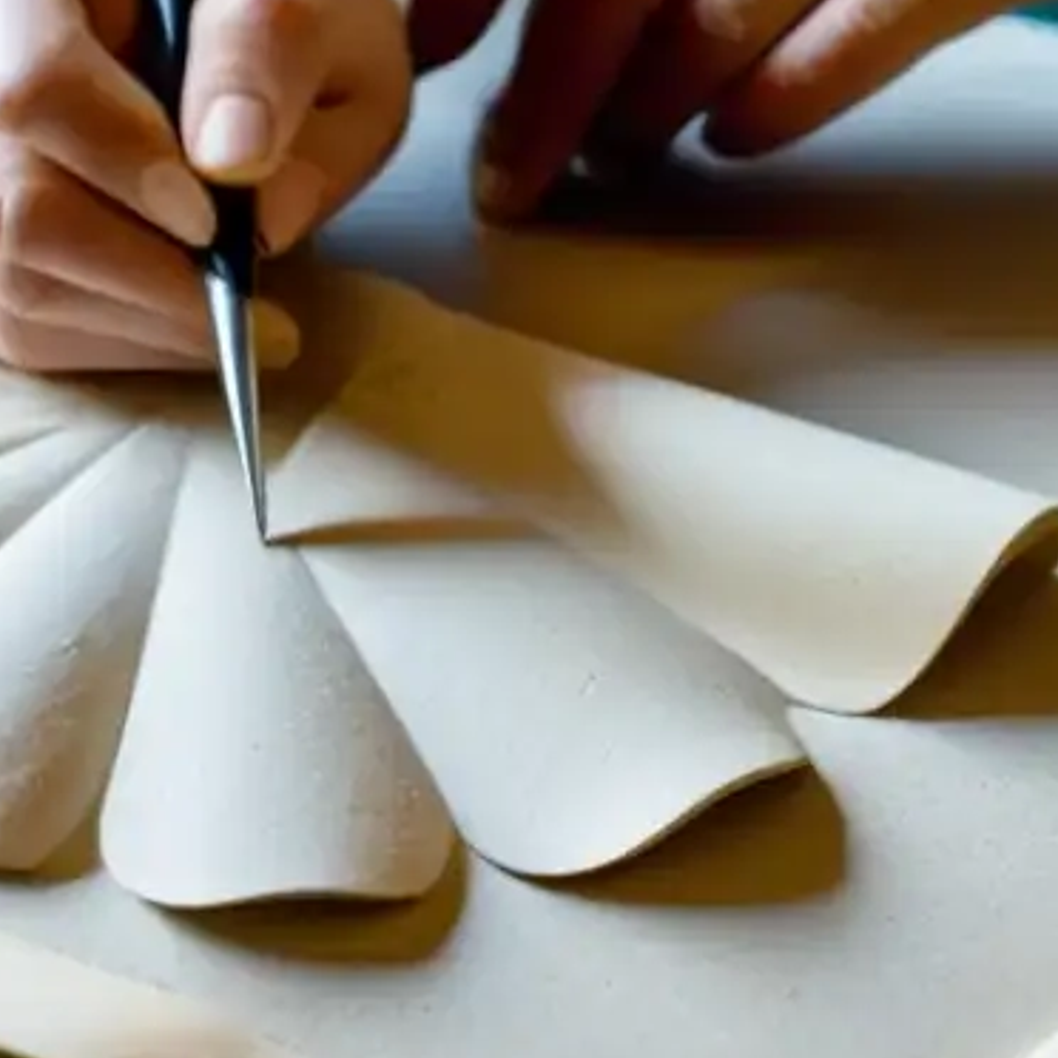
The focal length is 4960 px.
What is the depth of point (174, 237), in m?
0.805
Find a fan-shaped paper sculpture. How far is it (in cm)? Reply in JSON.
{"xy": [209, 652], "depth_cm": 75.7}
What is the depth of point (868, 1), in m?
0.880
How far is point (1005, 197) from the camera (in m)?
0.904
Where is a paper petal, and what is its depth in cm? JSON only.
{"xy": [706, 496], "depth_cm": 79.4}
